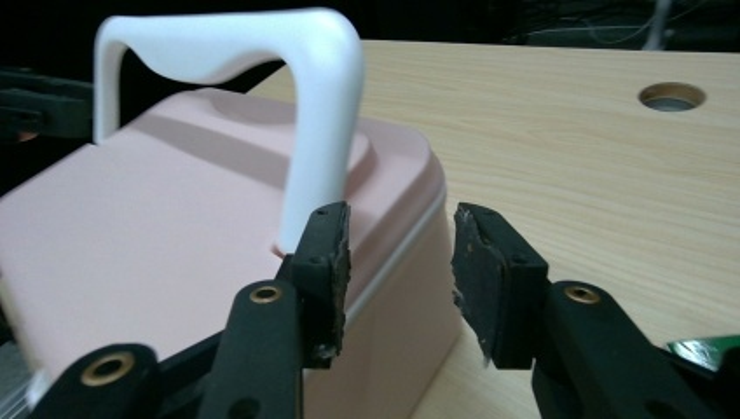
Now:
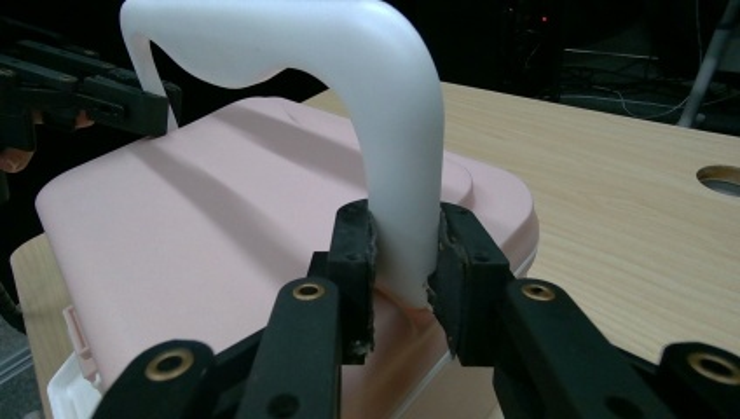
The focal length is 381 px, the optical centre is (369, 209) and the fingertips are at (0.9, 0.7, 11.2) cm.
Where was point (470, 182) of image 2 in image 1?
[367, 147]
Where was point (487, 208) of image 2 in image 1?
[390, 166]
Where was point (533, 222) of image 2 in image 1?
[433, 172]
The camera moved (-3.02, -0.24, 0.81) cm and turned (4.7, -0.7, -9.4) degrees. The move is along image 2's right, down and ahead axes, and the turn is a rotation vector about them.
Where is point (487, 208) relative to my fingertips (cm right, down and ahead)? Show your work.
Match in image 1: (390, 166)
Lens distortion: small
With the camera's turn undone = (390, 166) rotated by (-4.7, 0.7, 9.4) degrees = (399, 202)
Shift in x = 399 - 487 = -88 px
Pixels from centre = 399 - 369 = 30 px
Depth = (focal length × move right - pixels from centre × move ahead) / shift = (381 × (-3.02) - 30 × 0.81) / (-88) = (-1150.62 - 24.3) / (-88) = -1174.92 / (-88) = 13.4 cm
Right of the camera = (x - centre x) × depth / focal length = (487 - 369) × 13.4 / 381 = 4.2 cm
Down from the camera = (y - centre y) × depth / focal length = (208 - 209) × 13.4 / 381 = 0.0 cm
From the fingertips = (right, down, depth) - fingertips = (4.2, 0.0, 13.4) - (0.9, 0.7, 11.2) = (3.3, -0.7, 2.2) cm
Between the fingers? no
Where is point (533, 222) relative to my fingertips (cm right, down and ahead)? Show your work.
Match in image 1: (433, 172)
Lens distortion: small
With the camera's turn undone = (433, 172) rotated by (-4.7, 0.7, 9.4) degrees = (440, 214)
Shift in x = 440 - 533 = -93 px
Pixels from centre = 440 - 369 = 71 px
Depth = (focal length × move right - pixels from centre × move ahead) / shift = (381 × (-3.02) - 71 × 0.81) / (-93) = (-1150.62 - 57.51) / (-93) = -1208.13 / (-93) = 13.0 cm
Right of the camera = (x - centre x) × depth / focal length = (533 - 369) × 13.0 / 381 = 5.6 cm
Down from the camera = (y - centre y) × depth / focal length = (222 - 209) × 13.0 / 381 = 0.4 cm
From the fingertips = (right, down, depth) - fingertips = (5.6, 0.4, 13.0) - (0.9, 0.7, 11.2) = (4.7, -0.3, 1.8) cm
Between the fingers? no
